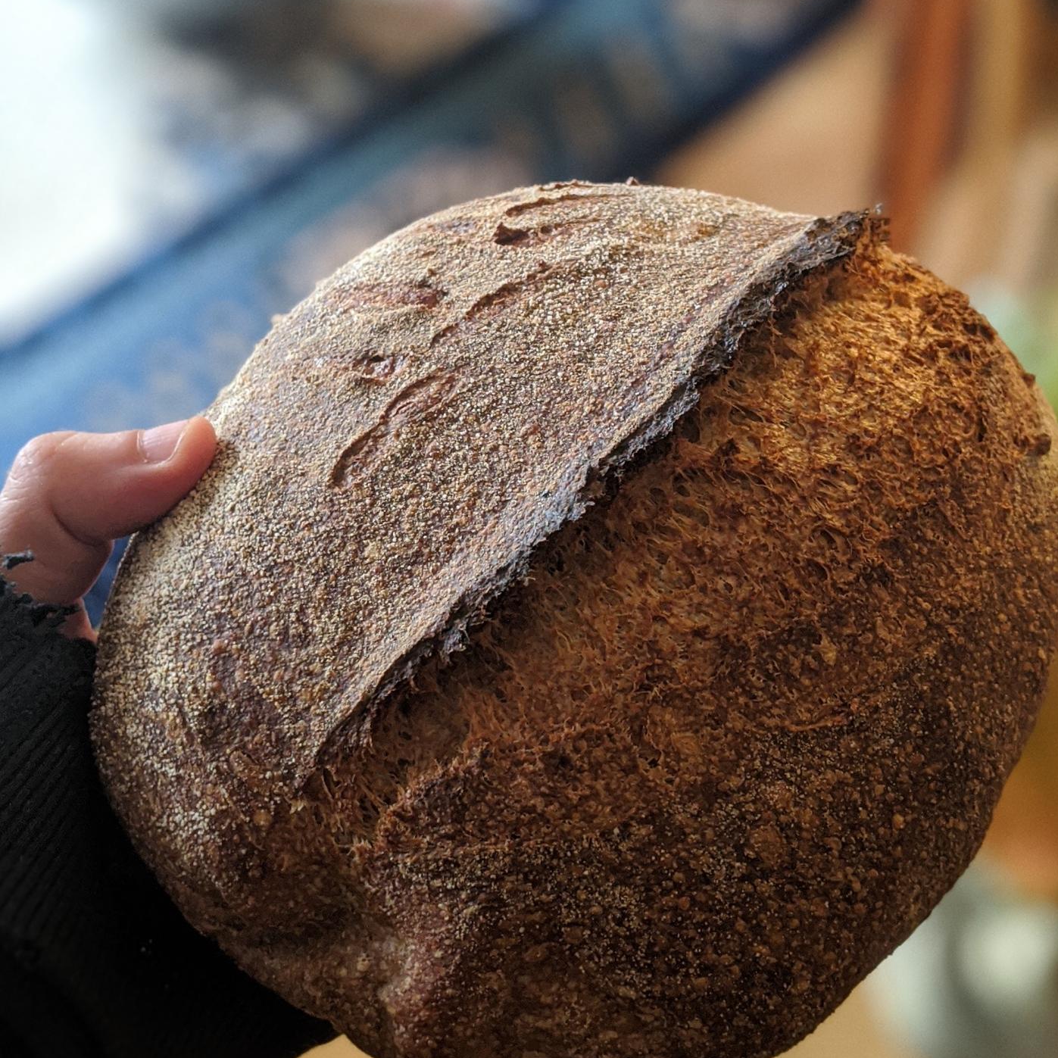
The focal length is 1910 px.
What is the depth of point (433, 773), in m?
0.369
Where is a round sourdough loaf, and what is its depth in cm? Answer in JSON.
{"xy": [588, 640], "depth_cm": 36.8}
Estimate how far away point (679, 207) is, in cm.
41.3
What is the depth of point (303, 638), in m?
0.373
